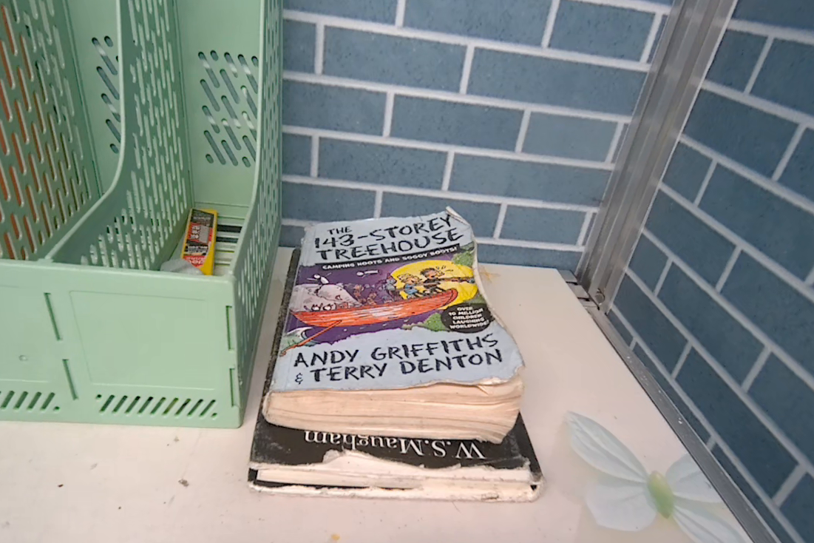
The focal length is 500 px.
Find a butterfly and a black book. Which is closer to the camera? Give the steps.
Butterfly: at (633, 496), depth ≈ 28.2 cm
Black book: at (317, 463), depth ≈ 24.8 cm
Compare the depths: 24.8 < 28.2
Answer: black book
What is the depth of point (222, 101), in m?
0.418
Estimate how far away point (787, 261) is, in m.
0.343
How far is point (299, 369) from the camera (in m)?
0.260
